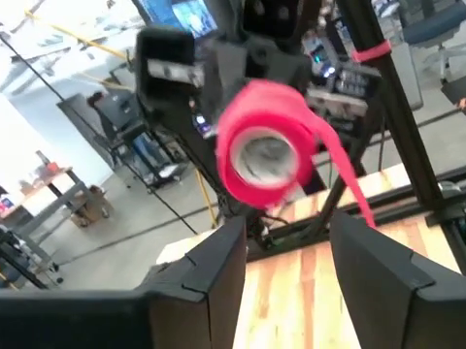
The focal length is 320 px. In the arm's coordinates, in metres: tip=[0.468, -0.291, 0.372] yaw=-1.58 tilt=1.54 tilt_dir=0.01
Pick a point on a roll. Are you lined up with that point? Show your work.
Roll: pixel (262, 145)
Where the gripper would land if it went straight down: below the picture
Offset right in the picture ≈ 0.001 m
Offset up in the picture ≈ 0.045 m
Picture right, in the arm's axes = (cos(yaw), sin(yaw)) = (cos(-1.58), sin(-1.58)) = (-0.009, -1.000)
Picture up, in the arm's axes = (-sin(yaw), cos(yaw)) = (1.000, -0.009)
Move = offset right * picture right + offset up * picture up = 0.001 * (-0.009, -1.000) + 0.045 * (1.000, -0.009) = (0.045, -0.001) m
Target = tip + move = (0.468, -0.291) + (0.045, -0.001) = (0.513, -0.292) m
Distance to move = sqrt(0.045^2 + (-0.001)^2) = 0.045 m
Lined up (within 0.02 m)? 0.045 >= 0.02, so no
